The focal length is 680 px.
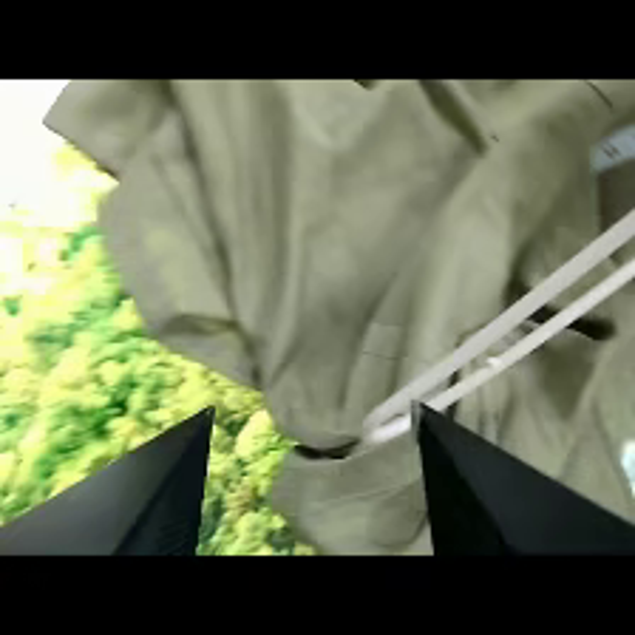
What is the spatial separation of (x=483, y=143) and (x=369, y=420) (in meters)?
0.155

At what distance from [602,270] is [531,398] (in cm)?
8.6

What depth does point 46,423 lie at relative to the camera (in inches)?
12.15

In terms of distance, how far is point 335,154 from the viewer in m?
0.342

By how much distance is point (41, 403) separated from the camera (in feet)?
1.009

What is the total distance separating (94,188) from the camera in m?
0.324

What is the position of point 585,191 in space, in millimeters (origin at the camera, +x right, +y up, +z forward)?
(157, 75, 369)

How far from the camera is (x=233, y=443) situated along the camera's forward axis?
1.102ft

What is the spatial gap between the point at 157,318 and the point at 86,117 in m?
0.101

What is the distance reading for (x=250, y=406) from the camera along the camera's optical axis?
339 mm

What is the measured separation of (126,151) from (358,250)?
4.95 inches

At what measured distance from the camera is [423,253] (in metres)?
0.345

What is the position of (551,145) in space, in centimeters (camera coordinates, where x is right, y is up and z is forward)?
(13.3, 9.6, 35.6)

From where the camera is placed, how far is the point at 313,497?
31.0 cm

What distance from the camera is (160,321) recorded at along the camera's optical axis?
0.332 m

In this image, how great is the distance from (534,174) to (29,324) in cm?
26.2

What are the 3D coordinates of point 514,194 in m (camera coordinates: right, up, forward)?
(0.113, 0.070, 0.354)

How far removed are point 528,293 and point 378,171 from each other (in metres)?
0.106
